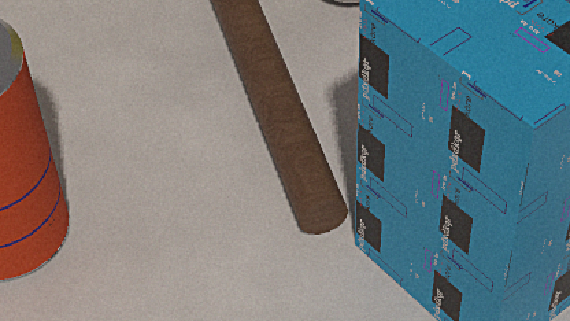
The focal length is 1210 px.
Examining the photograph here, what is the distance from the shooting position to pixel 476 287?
0.515 m

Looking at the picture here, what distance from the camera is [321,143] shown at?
63.6cm

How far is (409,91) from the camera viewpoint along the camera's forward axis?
0.478 metres

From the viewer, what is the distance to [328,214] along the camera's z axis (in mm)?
586

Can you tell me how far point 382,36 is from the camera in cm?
47.3

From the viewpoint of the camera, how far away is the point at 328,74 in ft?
2.197

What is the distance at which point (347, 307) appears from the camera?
22.34 inches
